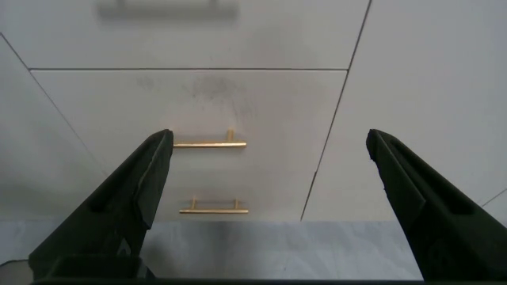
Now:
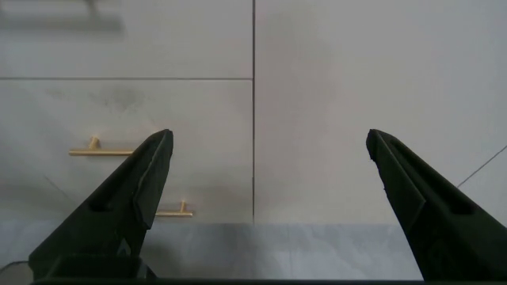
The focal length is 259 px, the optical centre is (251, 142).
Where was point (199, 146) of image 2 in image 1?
[270, 141]
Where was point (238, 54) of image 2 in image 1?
[340, 47]
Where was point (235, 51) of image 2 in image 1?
[338, 45]
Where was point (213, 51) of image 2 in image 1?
[317, 44]
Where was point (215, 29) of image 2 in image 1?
[327, 22]
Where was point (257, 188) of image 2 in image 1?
[314, 185]
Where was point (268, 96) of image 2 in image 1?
[357, 90]
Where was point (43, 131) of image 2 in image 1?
[119, 121]
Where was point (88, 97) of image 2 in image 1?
[176, 88]
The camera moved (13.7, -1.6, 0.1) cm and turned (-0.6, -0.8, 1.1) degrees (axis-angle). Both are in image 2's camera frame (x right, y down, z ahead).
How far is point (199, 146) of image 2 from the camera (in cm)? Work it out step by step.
Same point in image 1: (270, 141)
Lens distortion: small
Without the rotation = (270, 141) rotated by (0.6, 0.8, -1.1) degrees = (274, 138)
Parallax in x = 274 - 199 = 75 px
Pixels from centre = 274 - 251 = 23 px
Depth = (focal length · move right - pixels from centre · move ahead) / parallax = (259 · 13.7 - 23 · 0.1) / 75 = (3548.3 - 2.3) / 75 = 3546 / 75 = 47.3 cm
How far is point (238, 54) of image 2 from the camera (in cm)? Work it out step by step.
Same point in image 1: (340, 47)
Lens distortion: small
Without the rotation = (340, 47) rotated by (0.6, 0.8, -1.1) degrees = (343, 42)
Parallax in x = 343 - 238 = 105 px
Pixels from centre = 343 - 251 = 92 px
Depth = (focal length · move right - pixels from centre · move ahead) / parallax = (259 · 13.7 - 92 · 0.1) / 105 = (3548.3 - 9.2) / 105 = 3539.1 / 105 = 33.7 cm
